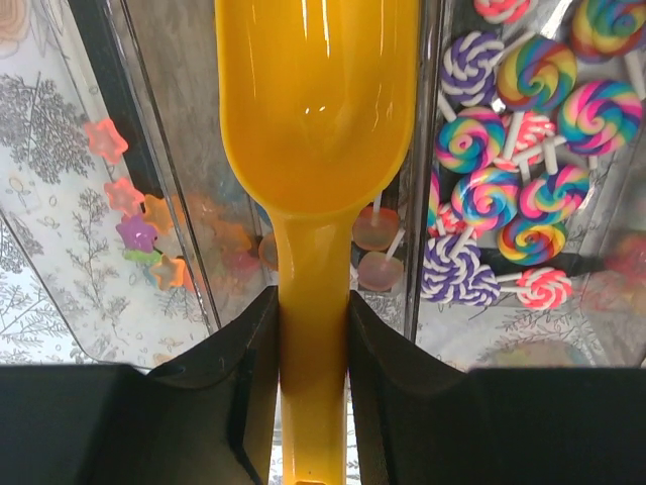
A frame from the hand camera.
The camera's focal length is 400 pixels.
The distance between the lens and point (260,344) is 91 mm.
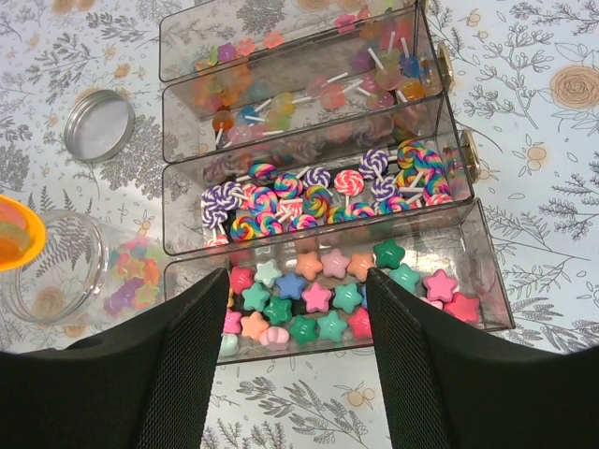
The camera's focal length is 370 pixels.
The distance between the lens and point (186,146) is 352 mm.
